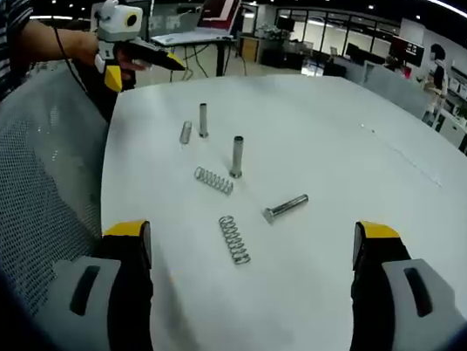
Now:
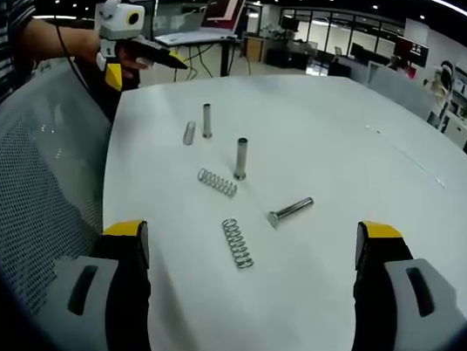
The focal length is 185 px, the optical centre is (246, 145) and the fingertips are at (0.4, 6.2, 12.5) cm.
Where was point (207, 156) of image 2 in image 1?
[204, 155]
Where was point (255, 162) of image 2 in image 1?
[251, 160]
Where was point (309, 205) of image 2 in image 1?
[304, 202]
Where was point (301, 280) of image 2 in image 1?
[296, 275]
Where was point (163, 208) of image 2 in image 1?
[160, 207]
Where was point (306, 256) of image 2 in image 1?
[301, 251]
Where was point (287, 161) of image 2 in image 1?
[282, 159]
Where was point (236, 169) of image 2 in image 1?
[232, 167]
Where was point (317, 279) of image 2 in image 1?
[312, 275]
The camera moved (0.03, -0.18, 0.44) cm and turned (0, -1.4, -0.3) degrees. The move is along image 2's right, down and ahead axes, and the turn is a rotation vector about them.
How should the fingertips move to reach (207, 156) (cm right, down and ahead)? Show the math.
Match in image 1: (204, 155)
Lens distortion: small
Corrected for the turn = (204, 155) rotated by (0, 1.4, 0.3) degrees = (209, 155)
Parallax in x = 209 - 207 = 2 px, too small to triangulate
Depth by eye: about 27.1 cm
Right of the camera = (x - centre x) * depth / focal length = (207 - 246) * 27.1 / 185 = -5.7 cm
Down from the camera = (y - centre y) * depth / focal length = (156 - 145) * 27.1 / 185 = 1.6 cm
From the fingertips = (right, down, depth) - fingertips = (-5.7, 1.6, 27.1) - (0.4, 6.2, 12.5) = (-6.1, -4.6, 14.6) cm
Is that point where the fingertips would close? no
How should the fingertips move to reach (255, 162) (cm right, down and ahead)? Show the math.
Match in image 1: (251, 160)
Lens distortion: small
Corrected for the turn = (251, 160) rotated by (0, 1.4, 0.3) degrees = (255, 160)
Parallax in y = 160 - 162 = -2 px, too small to triangulate
Depth by eye: about 26.9 cm
Right of the camera: about 1.4 cm
Down from the camera: about 2.6 cm
From the fingertips = (right, down, depth) - fingertips = (1.4, 2.6, 26.9) - (0.4, 6.2, 12.5) = (1.0, -3.6, 14.4) cm
Is that point where the fingertips would close? no
